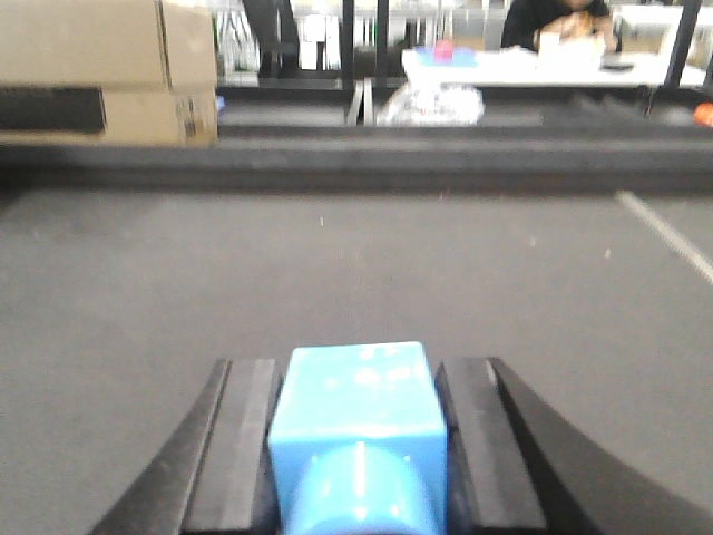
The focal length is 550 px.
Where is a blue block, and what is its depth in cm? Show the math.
Location: (358, 439)
Edges: (269, 438), (446, 438)
Size in pixels = 446 − 269 = 177 px
True size ≈ 2.9 cm
Distance = focal length × true size / size in pixels = 550 × 2.9 / 177 = 9.0 cm
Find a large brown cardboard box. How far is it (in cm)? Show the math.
Location: (87, 116)
Edges: (108, 89), (108, 144)
Size in pixels = 144 − 89 = 55 px
True size ≈ 8.5 cm
Distance = focal length × true size / size in pixels = 550 × 8.5 / 55 = 85.0 cm
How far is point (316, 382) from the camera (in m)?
0.105
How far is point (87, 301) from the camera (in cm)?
62.1
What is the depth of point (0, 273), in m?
0.675
